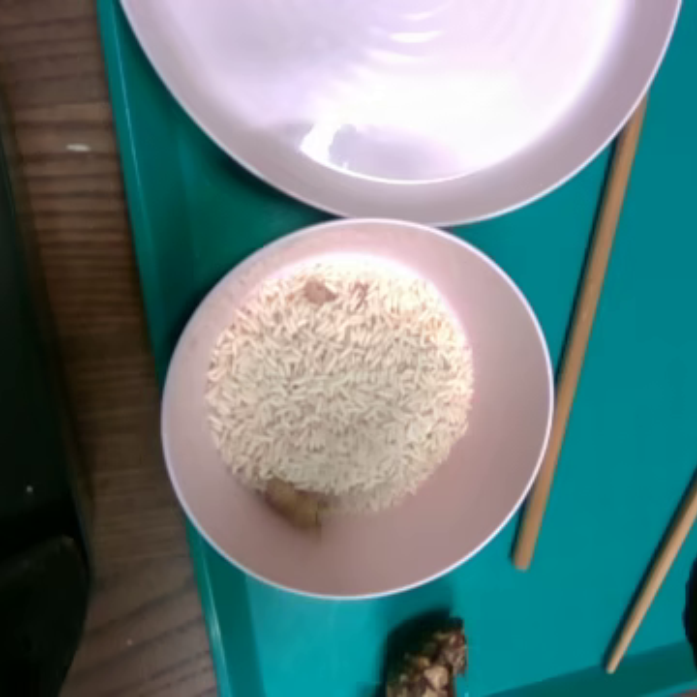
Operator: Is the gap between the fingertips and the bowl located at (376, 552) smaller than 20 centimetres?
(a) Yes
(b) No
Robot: a
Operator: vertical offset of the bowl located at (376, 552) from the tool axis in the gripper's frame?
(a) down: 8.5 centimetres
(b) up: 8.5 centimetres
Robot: a
